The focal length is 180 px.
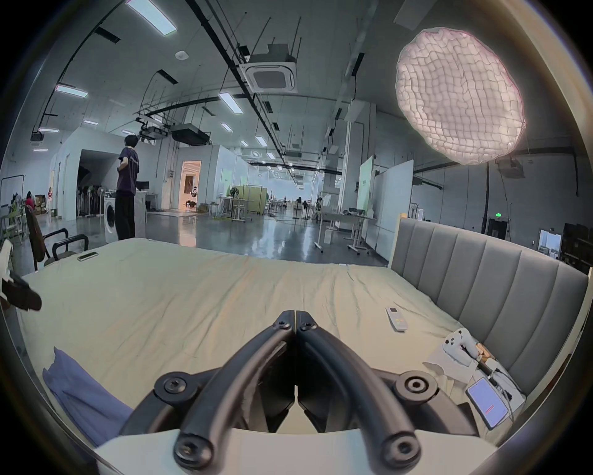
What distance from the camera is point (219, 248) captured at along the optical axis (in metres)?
2.762

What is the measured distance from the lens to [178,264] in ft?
2.450

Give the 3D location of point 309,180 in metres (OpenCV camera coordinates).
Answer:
(0.523, -2.395, 7.090)

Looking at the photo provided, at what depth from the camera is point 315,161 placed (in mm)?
7361

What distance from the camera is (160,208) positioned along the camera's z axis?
5791 millimetres

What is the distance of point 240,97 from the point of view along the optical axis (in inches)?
141.55

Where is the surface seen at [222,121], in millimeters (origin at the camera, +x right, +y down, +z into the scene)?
(-3233, -5065, 6150)

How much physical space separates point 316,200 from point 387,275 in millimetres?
6423

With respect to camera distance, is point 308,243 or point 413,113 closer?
point 413,113

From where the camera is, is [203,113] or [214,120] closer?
[203,113]

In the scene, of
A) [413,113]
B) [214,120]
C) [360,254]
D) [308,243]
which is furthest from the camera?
[214,120]

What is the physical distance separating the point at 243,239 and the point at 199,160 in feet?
17.342

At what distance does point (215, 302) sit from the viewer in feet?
1.716

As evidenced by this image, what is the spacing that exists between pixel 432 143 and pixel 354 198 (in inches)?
199.61

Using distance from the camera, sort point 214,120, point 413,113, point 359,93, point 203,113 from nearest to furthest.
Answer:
1. point 413,113
2. point 359,93
3. point 203,113
4. point 214,120

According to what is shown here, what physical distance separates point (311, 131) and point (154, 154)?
275.09 inches

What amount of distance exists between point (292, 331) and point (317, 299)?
589mm

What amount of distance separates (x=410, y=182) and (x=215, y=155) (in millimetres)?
6948

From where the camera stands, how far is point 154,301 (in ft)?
1.421

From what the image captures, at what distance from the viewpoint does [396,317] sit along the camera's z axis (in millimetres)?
520

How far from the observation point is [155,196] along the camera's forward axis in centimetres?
563.6

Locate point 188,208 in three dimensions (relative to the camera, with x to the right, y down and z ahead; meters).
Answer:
(-4.724, -1.273, 6.691)
